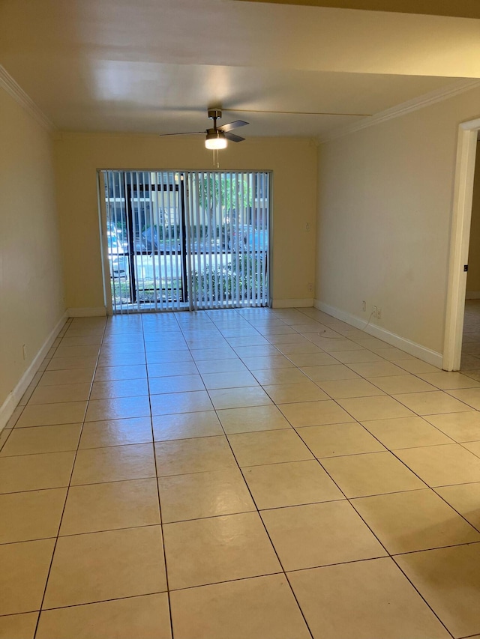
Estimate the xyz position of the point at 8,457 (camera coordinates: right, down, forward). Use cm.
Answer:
(-137, 81, 287)

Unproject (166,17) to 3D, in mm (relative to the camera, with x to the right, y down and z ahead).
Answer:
(-329, -1347, 2168)

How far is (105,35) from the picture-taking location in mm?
2471

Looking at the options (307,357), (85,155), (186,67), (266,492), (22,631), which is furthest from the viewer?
(85,155)

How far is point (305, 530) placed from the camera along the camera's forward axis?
219 cm

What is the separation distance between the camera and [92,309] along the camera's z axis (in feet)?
22.8

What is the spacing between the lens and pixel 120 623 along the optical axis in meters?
1.69

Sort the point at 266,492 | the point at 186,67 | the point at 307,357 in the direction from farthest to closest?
the point at 307,357
the point at 186,67
the point at 266,492

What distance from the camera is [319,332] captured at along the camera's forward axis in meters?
5.87

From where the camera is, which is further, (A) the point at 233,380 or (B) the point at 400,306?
(B) the point at 400,306

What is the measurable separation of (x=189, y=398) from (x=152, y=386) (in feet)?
1.38

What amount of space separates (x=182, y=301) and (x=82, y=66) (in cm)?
416

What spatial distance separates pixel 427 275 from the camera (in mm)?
4625

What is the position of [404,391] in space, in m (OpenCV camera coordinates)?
(1.33, 0.58, 3.92)

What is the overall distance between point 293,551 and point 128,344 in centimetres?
374

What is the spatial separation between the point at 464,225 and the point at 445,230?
7.8 inches

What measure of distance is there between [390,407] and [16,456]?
2.53 metres

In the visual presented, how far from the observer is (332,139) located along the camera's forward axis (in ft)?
21.6

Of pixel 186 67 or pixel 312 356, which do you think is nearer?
pixel 186 67

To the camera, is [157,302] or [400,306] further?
[157,302]

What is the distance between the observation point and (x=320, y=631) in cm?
166

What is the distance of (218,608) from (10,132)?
12.7 ft

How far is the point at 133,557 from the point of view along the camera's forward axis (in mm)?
2018
